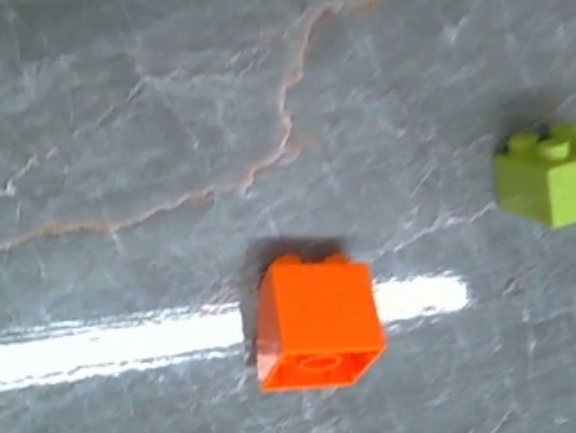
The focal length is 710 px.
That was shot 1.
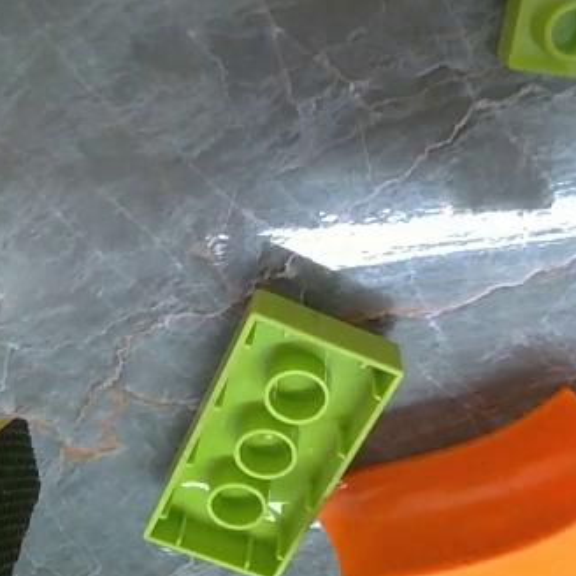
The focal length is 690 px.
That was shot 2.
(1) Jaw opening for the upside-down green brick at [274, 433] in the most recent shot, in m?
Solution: 0.033 m
